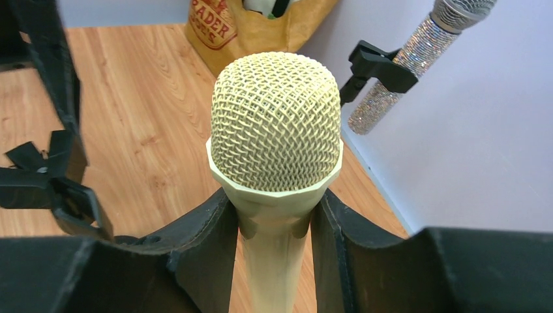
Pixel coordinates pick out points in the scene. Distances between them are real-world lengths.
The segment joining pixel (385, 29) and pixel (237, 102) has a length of 0.578 m.
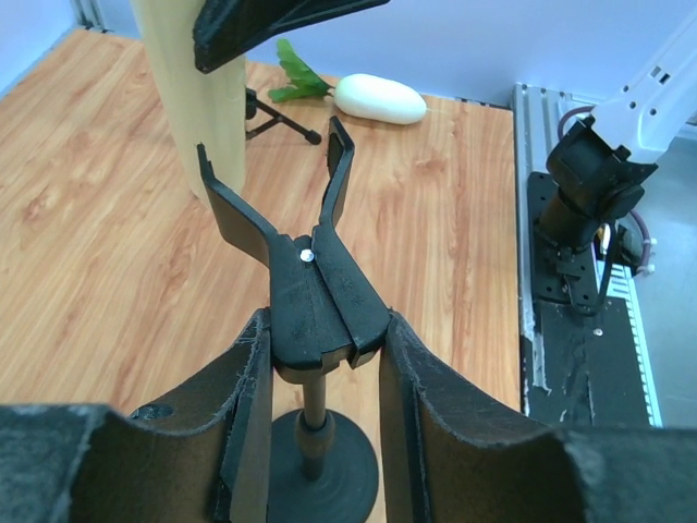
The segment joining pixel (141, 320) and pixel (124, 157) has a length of 0.241 m.
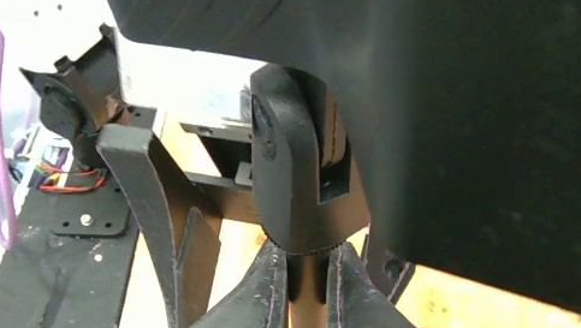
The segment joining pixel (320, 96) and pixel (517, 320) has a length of 0.420 m.
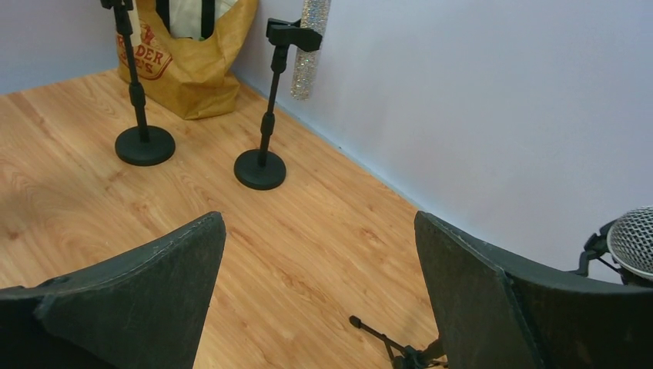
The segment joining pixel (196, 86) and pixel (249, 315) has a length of 0.485 m.
